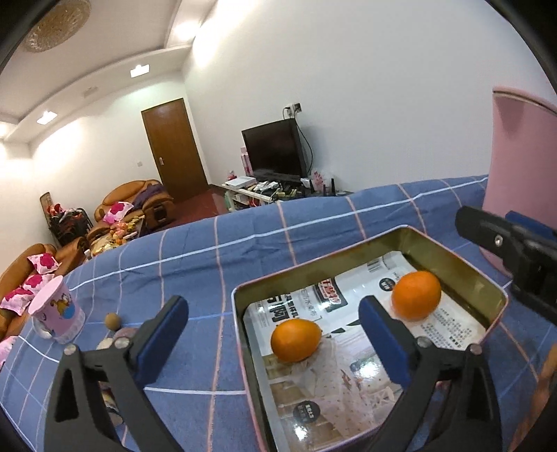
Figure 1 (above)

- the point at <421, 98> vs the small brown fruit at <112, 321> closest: the small brown fruit at <112, 321>
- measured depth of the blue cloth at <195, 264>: 259mm
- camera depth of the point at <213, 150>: 3284mm
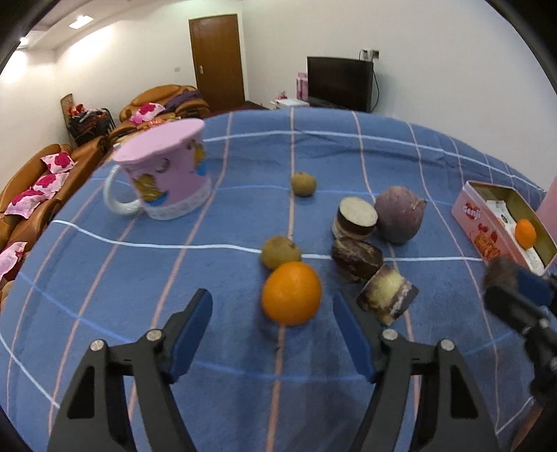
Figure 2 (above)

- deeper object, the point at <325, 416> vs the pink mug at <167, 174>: the pink mug at <167, 174>
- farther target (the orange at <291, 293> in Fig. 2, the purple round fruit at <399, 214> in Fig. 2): the purple round fruit
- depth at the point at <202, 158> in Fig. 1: 3974mm
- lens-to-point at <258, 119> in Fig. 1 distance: 1849mm
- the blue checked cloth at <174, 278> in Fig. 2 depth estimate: 151mm
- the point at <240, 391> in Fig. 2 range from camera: 97mm
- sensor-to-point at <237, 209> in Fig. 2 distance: 208mm
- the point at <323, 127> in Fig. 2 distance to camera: 249mm
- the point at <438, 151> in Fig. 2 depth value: 225mm
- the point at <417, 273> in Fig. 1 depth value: 153mm
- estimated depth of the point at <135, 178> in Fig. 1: 3322mm
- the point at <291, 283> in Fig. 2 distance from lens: 118mm
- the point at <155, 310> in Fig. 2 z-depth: 131mm
